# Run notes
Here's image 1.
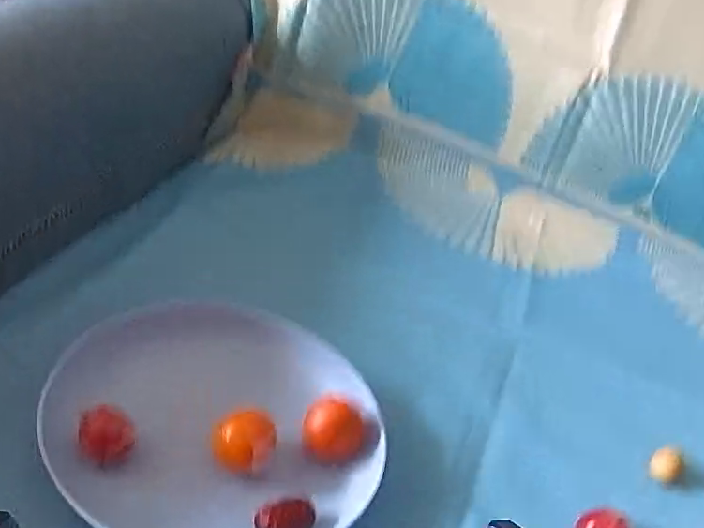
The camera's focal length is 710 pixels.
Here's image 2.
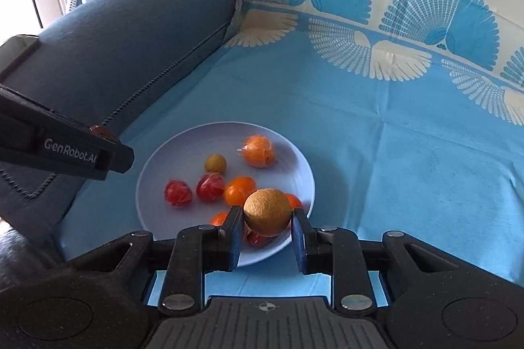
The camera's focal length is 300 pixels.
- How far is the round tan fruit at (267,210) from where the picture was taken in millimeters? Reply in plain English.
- Close to 130 mm.
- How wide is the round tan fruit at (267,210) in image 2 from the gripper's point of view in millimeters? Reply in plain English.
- Maybe 21 mm.
